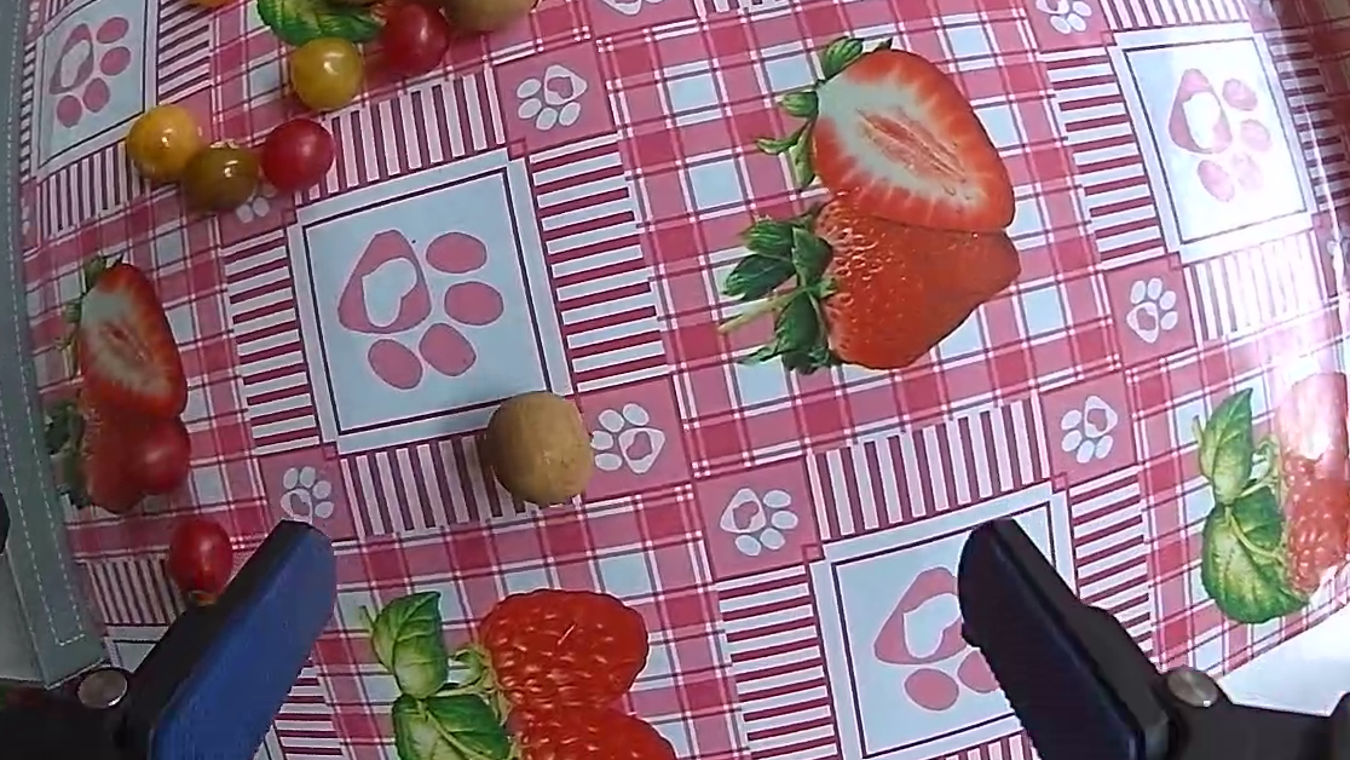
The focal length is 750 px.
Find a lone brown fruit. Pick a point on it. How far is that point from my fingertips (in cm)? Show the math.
Where the fingertips would meet: pixel (649, 521), depth ≈ 12.9 cm
Lone brown fruit: pixel (537, 448), depth ≈ 17.3 cm
Ahead = object depth − fingertip depth = 17.3 − 12.9 = 4.4 cm
Right of the fingertips ≈ -2.6 cm
Down from the fingertips ≈ -0.5 cm
Straight-line distance = √(ahead² + right² + down²) = √(4.4² + (-2.6)² + (-0.5)²) = 5.1 cm
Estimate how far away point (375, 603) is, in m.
0.20
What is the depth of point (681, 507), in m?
0.19
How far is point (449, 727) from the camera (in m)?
0.19
